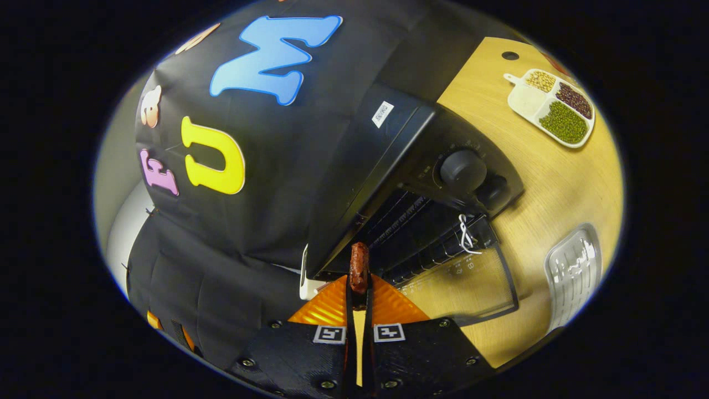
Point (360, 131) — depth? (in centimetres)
21.9
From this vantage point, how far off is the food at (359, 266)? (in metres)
0.120
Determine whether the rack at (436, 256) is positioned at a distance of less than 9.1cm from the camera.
no
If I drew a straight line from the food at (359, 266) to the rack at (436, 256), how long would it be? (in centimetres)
14.9
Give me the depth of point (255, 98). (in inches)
13.4
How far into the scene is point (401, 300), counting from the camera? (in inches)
3.6
